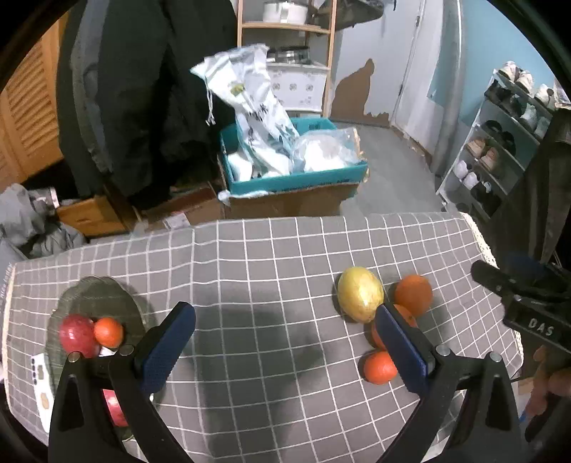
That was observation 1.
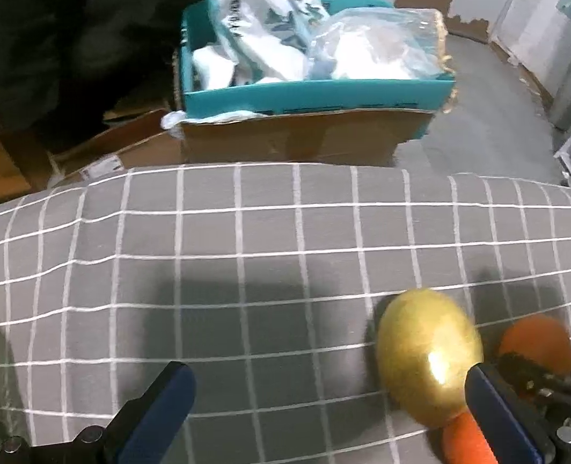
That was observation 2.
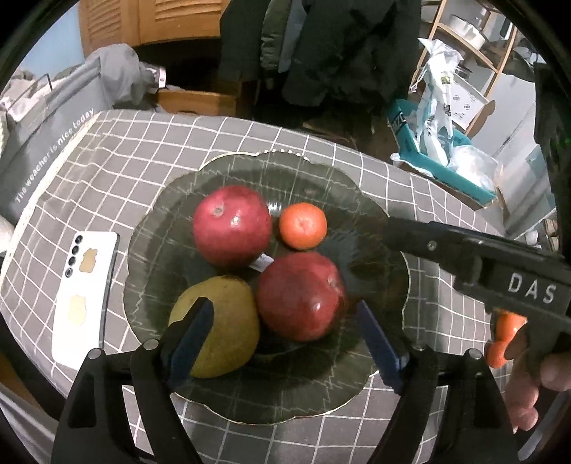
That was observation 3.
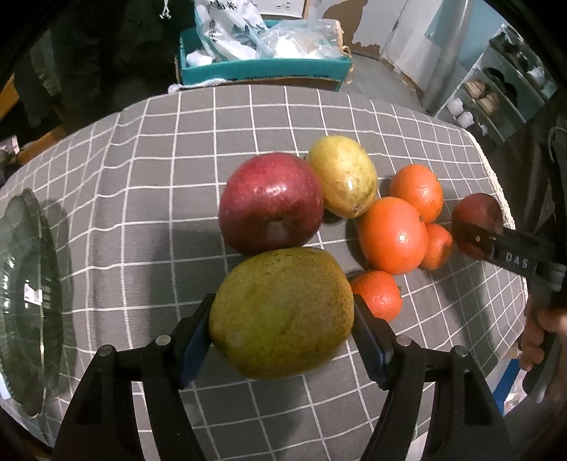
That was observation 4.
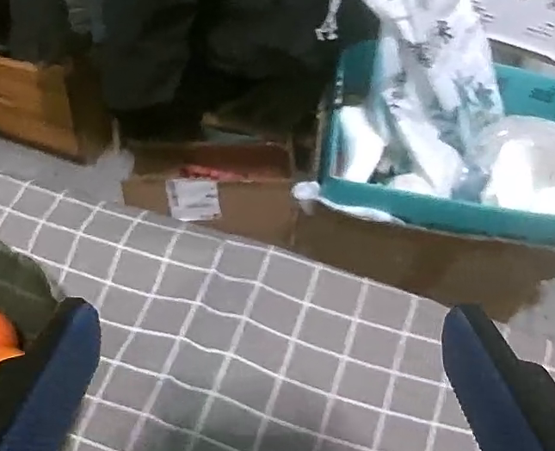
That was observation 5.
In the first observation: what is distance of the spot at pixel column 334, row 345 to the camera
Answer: 10.2 inches
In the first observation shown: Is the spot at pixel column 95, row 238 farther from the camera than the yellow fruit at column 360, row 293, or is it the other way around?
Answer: the spot at pixel column 95, row 238
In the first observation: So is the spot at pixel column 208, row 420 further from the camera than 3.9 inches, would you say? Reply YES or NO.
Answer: YES
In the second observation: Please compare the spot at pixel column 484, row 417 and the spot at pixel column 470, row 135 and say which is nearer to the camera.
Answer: the spot at pixel column 484, row 417
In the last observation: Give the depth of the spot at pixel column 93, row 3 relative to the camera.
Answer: 22.9 inches
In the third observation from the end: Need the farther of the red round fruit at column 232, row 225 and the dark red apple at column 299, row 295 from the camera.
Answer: the red round fruit
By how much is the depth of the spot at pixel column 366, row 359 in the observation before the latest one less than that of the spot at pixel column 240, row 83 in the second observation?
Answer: 12.8 inches
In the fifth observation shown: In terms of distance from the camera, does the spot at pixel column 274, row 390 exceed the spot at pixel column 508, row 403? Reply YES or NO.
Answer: YES
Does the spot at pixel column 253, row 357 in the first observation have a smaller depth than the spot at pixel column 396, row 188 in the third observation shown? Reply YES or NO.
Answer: YES
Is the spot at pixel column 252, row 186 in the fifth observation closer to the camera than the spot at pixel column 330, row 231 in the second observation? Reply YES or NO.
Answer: NO
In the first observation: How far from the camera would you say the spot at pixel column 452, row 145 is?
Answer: 40.3 inches
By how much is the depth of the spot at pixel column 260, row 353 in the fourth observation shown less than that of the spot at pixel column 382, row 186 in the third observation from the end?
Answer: 7.6 inches
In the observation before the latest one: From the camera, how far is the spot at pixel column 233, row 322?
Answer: 3.2 inches
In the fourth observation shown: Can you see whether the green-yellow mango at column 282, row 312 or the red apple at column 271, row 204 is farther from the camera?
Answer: the red apple
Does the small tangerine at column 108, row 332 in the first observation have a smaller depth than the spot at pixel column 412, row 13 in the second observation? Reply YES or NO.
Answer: YES
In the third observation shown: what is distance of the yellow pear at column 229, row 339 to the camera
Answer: 5.1 inches
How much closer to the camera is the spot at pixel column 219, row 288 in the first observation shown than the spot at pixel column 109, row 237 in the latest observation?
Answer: 6.4 inches
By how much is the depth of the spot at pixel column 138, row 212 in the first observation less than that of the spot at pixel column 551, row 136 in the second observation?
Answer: 8.2 inches
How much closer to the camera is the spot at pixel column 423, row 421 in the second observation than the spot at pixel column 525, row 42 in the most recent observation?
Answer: 21.8 inches
